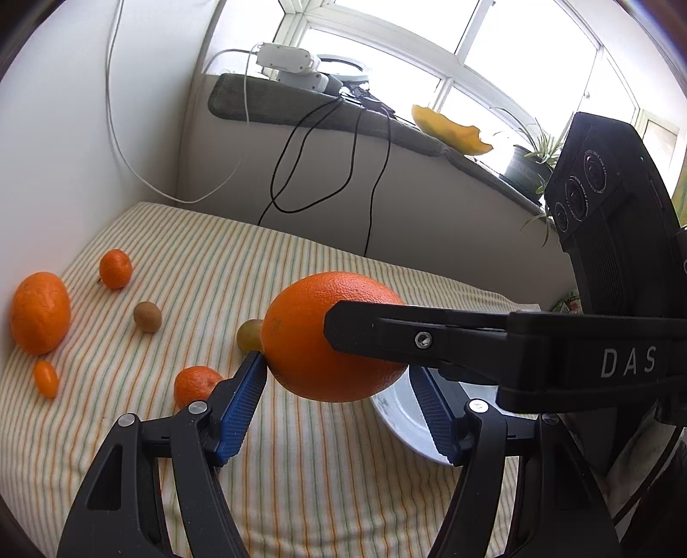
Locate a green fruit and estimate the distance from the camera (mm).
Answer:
(249, 335), 195 mm

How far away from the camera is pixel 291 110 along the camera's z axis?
35.6 cm

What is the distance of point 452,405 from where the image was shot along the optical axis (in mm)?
74

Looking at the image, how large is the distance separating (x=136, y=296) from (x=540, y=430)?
11.43 inches

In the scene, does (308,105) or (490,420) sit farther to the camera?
(308,105)

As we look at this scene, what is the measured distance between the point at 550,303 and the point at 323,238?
82.2 cm

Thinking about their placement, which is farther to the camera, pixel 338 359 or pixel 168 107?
pixel 168 107

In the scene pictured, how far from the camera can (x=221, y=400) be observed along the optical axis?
0.077 metres

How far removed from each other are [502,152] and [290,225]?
1119 millimetres

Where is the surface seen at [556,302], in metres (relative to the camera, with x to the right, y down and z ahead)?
(0.790, 0.062, 0.714)

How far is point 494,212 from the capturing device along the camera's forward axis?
48.8 centimetres

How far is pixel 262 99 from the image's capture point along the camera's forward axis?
0.340m

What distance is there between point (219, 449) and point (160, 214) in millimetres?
334

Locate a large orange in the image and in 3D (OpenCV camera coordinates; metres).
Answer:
(300,339), at (-0.015, 0.021, 0.102)

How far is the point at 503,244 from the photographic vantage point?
543mm

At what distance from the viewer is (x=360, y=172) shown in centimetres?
42.5

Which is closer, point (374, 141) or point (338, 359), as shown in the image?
point (338, 359)

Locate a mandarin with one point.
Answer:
(115, 268)

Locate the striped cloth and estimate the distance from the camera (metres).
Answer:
(321,472), 0.149 metres

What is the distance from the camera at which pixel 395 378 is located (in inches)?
4.32

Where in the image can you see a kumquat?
(47, 378)

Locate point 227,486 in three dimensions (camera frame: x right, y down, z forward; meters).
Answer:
(-0.070, 0.128, 0.120)

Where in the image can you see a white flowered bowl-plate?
[404, 416]
